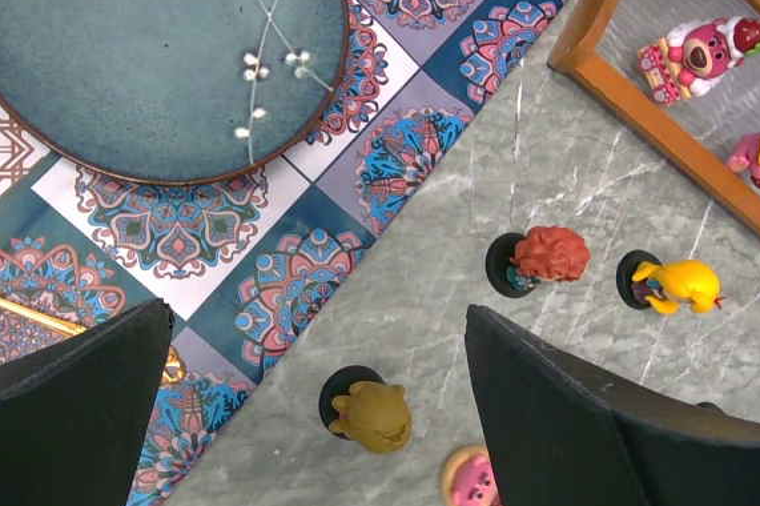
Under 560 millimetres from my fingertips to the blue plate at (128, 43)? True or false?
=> true
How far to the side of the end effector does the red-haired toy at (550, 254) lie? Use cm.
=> 13.7 centimetres to the right
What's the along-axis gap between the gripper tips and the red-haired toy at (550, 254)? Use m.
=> around 0.125 metres
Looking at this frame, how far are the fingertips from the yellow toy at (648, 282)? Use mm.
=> around 329 millimetres
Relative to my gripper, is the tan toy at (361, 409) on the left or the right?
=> right
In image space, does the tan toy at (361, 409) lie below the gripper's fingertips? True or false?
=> true
